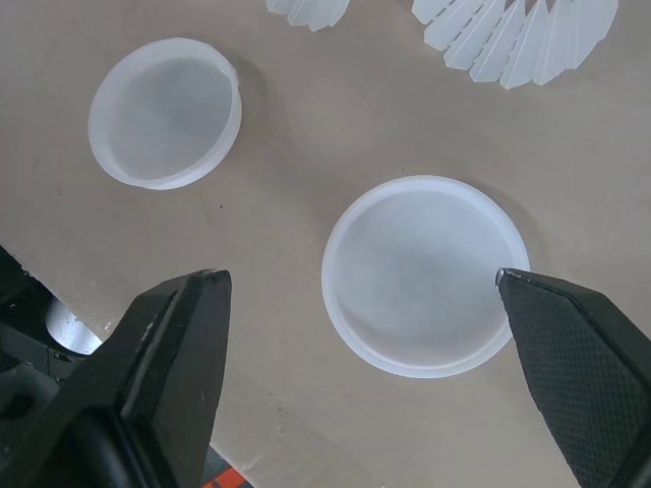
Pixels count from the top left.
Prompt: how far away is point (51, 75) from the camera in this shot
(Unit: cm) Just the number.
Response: 18.7

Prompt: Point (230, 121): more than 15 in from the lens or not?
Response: No

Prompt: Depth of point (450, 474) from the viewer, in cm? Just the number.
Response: 11.8

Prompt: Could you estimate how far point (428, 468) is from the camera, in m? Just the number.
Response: 0.120

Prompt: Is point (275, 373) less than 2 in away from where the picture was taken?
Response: No

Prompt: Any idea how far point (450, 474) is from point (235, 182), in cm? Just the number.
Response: 12.3

